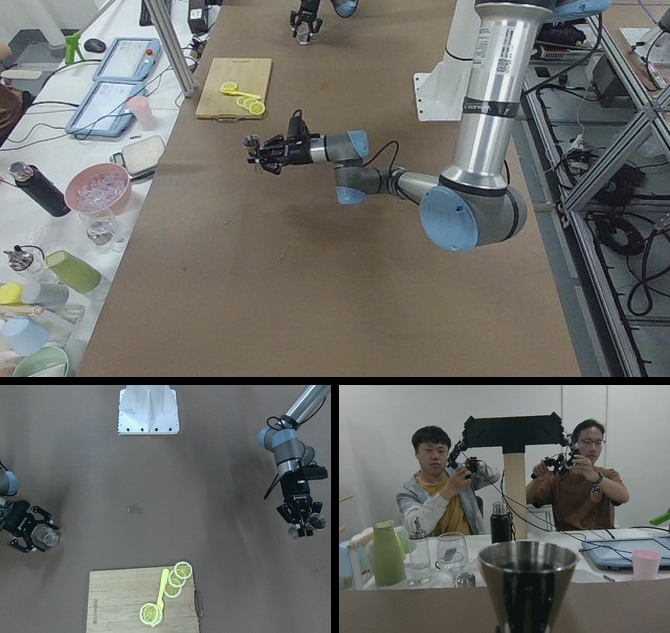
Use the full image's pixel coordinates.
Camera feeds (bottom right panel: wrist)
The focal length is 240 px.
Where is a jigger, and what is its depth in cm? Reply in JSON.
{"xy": [528, 583], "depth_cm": 12.8}
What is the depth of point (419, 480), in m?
1.394
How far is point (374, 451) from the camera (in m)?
2.285
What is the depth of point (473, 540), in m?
1.141
